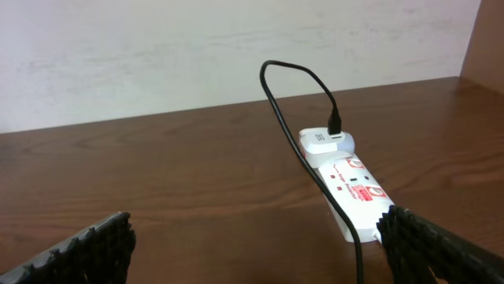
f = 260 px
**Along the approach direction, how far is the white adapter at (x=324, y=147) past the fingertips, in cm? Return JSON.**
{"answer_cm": 24.6}

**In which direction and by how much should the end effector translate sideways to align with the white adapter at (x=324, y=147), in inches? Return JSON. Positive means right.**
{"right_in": 4.0}

